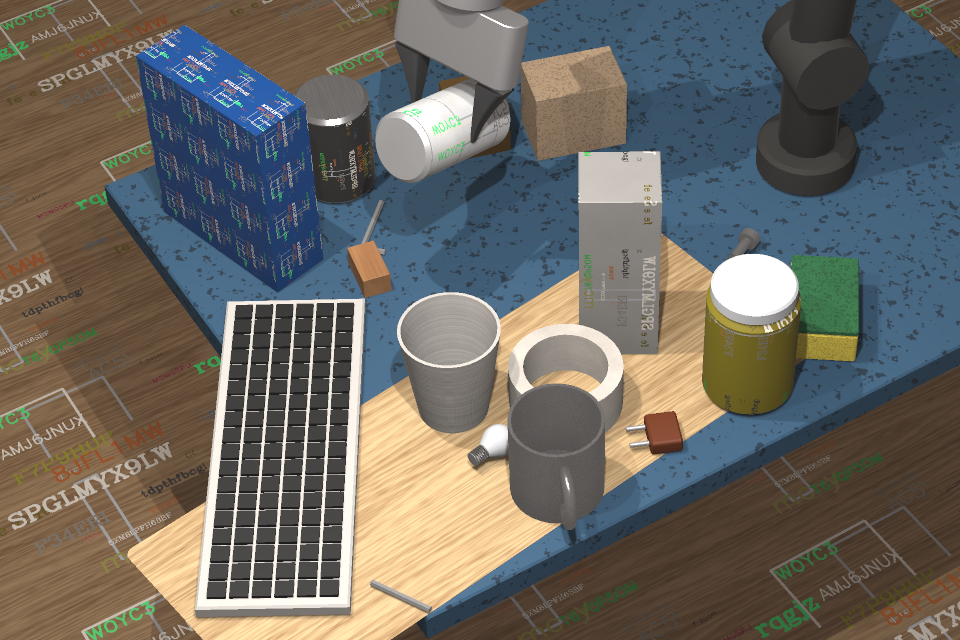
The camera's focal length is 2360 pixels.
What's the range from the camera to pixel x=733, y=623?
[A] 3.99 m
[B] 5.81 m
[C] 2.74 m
C
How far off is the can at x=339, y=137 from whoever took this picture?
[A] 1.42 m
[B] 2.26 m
B
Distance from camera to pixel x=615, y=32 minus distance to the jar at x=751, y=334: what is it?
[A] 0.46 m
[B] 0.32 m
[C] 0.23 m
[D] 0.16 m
A
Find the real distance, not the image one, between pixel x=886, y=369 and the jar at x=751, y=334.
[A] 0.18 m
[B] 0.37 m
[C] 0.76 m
A
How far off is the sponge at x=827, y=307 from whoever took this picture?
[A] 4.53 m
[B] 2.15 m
B
